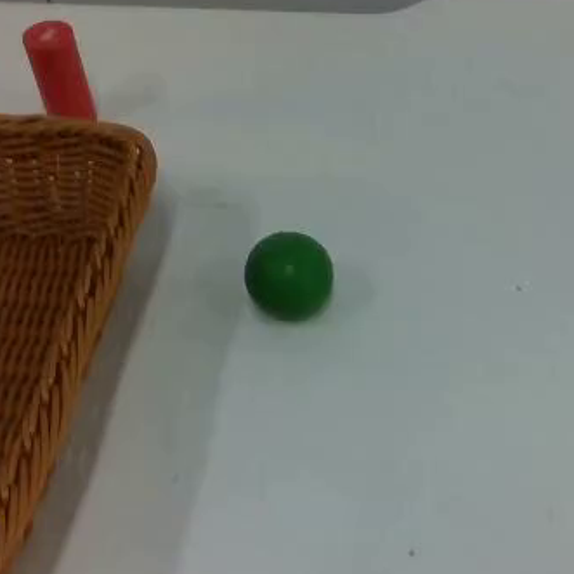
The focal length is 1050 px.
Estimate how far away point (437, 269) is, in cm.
54.3
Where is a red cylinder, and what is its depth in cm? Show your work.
Pixel: (56, 73)
Edges: (35, 80), (81, 66)
Size in the image = √((81 - 35)² + (80 - 66)²) = 48 px
Physical size ≈ 2.7 cm
Distance = focal length × physical size / size in the image = 1050 × 2.7 / 48 = 59.1 cm
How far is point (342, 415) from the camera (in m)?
0.480
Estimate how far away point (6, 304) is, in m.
0.526
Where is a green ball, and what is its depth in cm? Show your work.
Pixel: (287, 273)
Edges: (289, 231), (289, 321)
Size in the image = 321 - 231 = 90 px
Physical size ≈ 4.3 cm
Distance = focal length × physical size / size in the image = 1050 × 4.3 / 90 = 50.2 cm
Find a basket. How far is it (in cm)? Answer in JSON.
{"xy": [113, 276], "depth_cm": 48.3}
